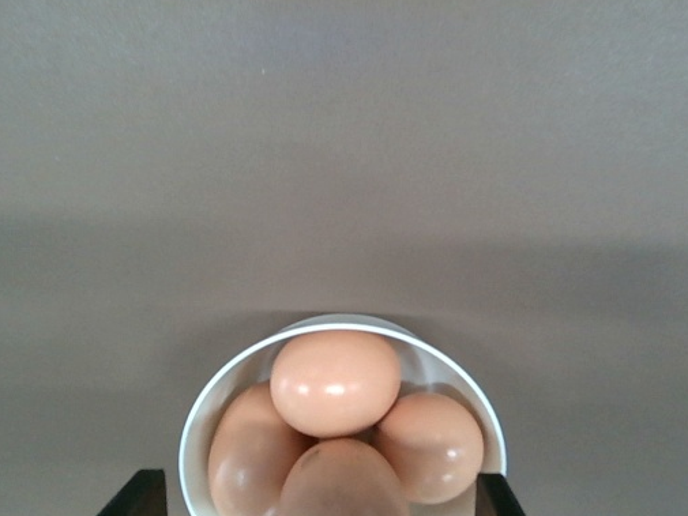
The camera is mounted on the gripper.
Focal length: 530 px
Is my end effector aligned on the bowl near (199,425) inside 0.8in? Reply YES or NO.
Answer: NO.
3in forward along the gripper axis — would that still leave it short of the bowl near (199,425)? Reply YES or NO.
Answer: NO.
